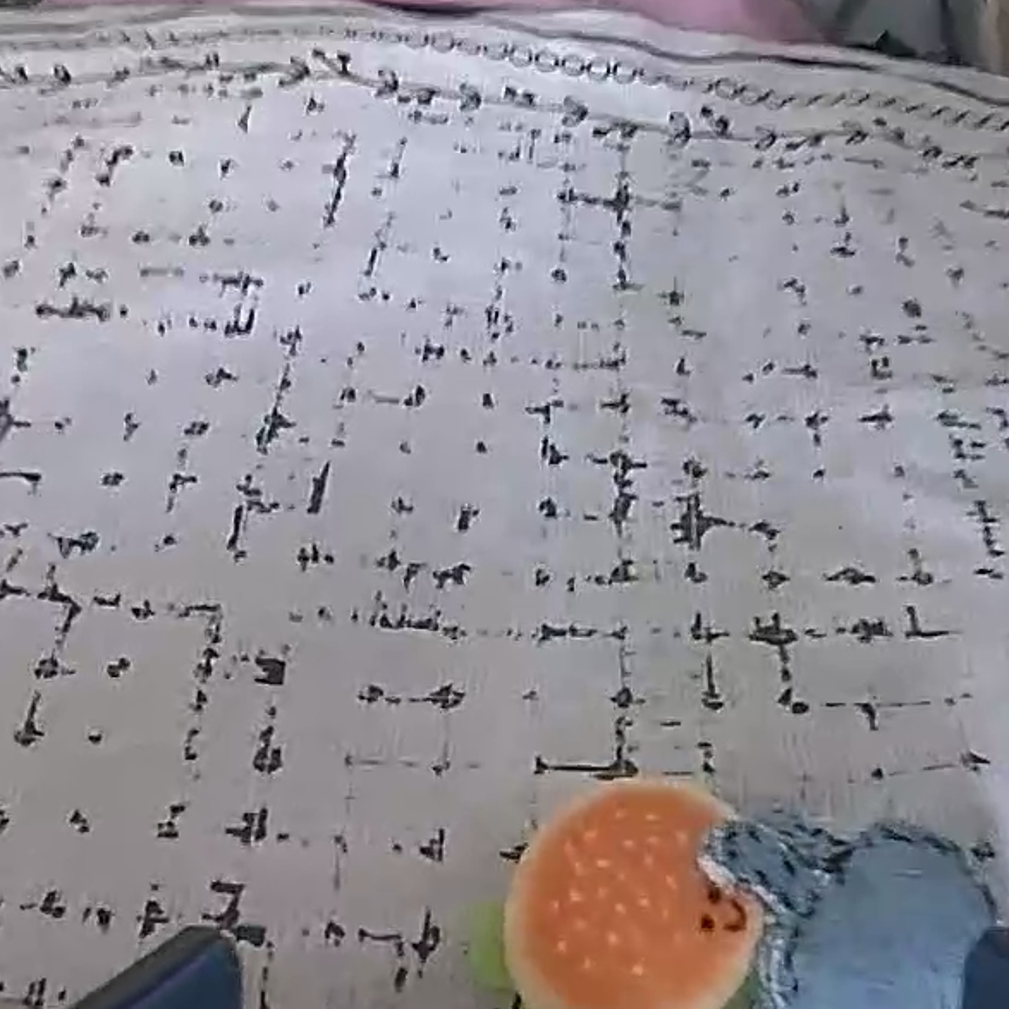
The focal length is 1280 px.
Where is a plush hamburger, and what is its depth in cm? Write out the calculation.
Position in the image: (623, 947)
Endpoints: (512, 883), (752, 959)
Apparent size = sqrt((752 - 512)^2 + (959 - 883)^2) = 252 px
Actual size: about 4.8 cm
Distance = focal length * actual size / apparent size = 1280 * 4.8 / 252 = 24.4 cm
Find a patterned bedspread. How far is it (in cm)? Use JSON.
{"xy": [117, 482], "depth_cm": 33.3}
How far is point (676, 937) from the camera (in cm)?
23.4
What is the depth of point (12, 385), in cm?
34.8
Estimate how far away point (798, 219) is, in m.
0.445
